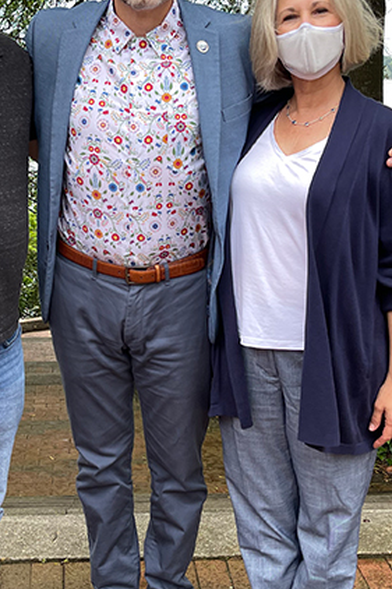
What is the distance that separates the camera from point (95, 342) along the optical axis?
288 cm

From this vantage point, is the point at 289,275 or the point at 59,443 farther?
the point at 59,443

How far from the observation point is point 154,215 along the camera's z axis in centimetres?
273

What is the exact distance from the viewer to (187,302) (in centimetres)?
283

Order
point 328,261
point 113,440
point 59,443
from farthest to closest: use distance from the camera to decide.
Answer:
point 59,443 > point 113,440 > point 328,261

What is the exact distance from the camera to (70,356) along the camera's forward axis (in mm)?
2933

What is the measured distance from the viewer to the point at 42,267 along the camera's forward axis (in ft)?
9.42

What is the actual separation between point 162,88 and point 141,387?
3.01 feet

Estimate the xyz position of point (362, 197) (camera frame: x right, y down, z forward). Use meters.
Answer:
(0.43, -0.26, 2.52)

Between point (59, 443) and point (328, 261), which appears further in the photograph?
point (59, 443)

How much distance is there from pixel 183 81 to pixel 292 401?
0.97m

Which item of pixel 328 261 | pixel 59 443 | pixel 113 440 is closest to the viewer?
pixel 328 261

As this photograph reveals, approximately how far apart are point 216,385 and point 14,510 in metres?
1.68

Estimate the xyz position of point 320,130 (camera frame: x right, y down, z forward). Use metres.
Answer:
(0.34, -0.46, 2.64)

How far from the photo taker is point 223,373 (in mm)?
2820

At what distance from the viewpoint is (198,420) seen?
2975mm

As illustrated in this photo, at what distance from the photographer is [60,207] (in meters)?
2.84

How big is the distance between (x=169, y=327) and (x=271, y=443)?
453 millimetres

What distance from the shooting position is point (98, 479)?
3046mm

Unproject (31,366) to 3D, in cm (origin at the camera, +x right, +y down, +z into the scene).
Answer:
(-152, 66, 872)

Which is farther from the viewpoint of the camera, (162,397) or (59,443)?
(59,443)

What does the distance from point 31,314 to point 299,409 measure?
10.8 metres

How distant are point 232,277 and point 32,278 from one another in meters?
8.62
